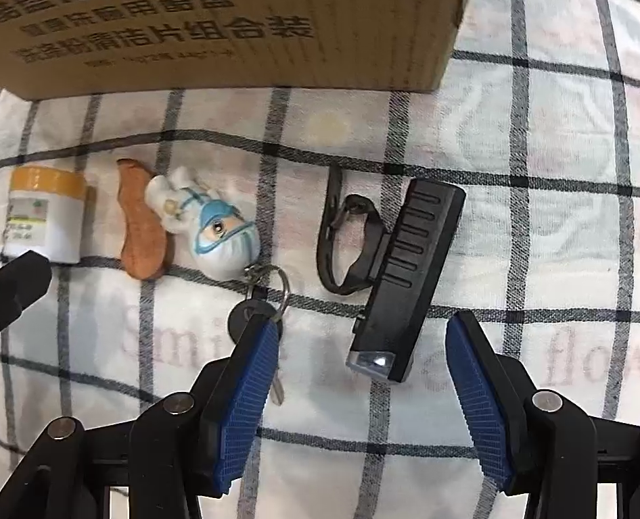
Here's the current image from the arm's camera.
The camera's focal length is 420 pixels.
What is the direct line distance between the bike light at (408, 271) and the keychain at (219, 230), in cm? No need to be exact. Answer in JSON.
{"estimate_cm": 7}
Not the pixel distance, the real one: how far is the spot at pixel (336, 26) from the spot at pixel (437, 74), in cm? No need to be exact. Answer in JSON.
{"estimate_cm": 5}
distance from camera to the keychain at (219, 230), in cm? No need to be exact. Answer in JSON.
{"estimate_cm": 14}
how far the spot at pixel (557, 263) from the spot at pixel (265, 440)
Answer in cm. No need to be exact. Answer in JSON.
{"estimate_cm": 14}
